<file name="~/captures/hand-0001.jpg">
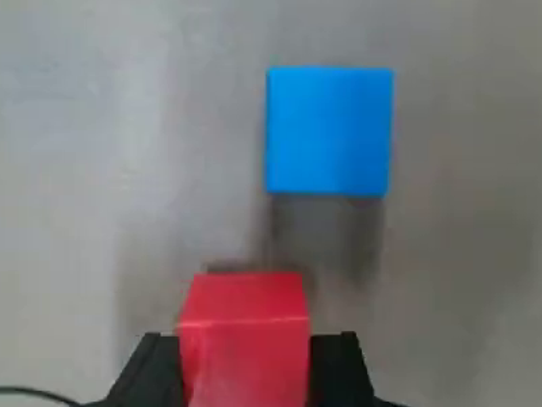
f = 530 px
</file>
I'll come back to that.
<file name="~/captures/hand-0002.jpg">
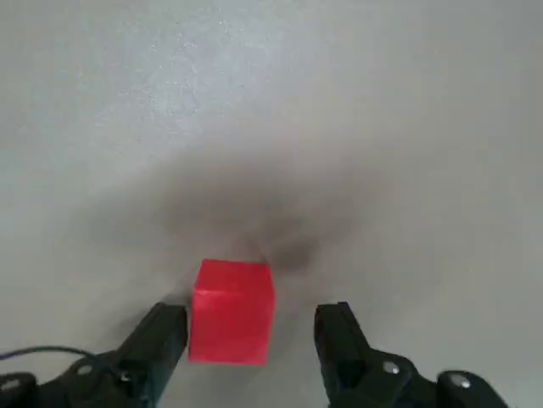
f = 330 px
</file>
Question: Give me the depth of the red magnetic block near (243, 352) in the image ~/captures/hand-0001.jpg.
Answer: 131mm

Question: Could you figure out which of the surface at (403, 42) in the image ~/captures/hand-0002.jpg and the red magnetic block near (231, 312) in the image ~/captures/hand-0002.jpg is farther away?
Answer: The surface at (403, 42) in the image ~/captures/hand-0002.jpg

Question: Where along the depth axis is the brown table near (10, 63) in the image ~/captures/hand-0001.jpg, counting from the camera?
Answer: 179mm

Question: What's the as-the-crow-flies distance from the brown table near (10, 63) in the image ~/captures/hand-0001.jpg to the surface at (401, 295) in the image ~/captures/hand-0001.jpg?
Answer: 158mm

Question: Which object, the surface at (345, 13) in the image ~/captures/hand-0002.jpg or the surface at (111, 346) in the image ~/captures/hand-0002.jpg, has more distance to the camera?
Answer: The surface at (111, 346) in the image ~/captures/hand-0002.jpg

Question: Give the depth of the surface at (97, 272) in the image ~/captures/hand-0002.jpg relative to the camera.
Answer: 165mm

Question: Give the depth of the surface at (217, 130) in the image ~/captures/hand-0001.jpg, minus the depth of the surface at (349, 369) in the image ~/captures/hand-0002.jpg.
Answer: 80mm

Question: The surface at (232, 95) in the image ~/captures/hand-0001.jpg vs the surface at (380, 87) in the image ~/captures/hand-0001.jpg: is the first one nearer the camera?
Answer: No

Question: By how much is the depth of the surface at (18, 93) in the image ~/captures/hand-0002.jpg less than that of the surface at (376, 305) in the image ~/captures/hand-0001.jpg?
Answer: 43mm

